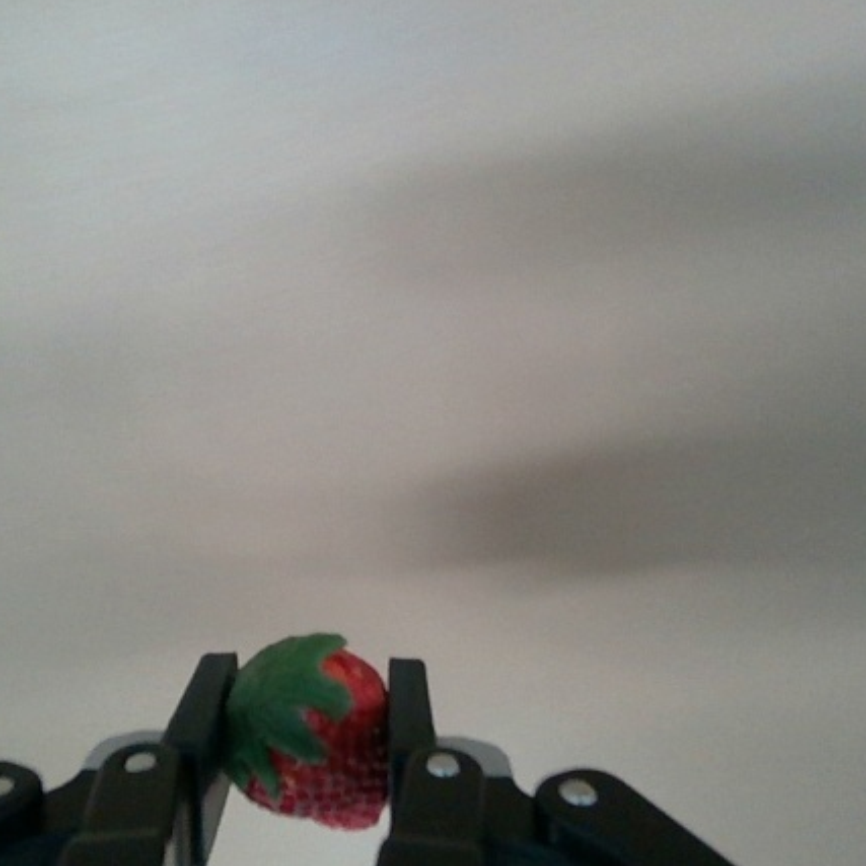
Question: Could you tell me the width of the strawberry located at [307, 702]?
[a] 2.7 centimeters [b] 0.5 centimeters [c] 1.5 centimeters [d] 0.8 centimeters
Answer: [a]

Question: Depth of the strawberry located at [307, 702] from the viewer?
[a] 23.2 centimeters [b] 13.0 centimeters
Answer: [b]

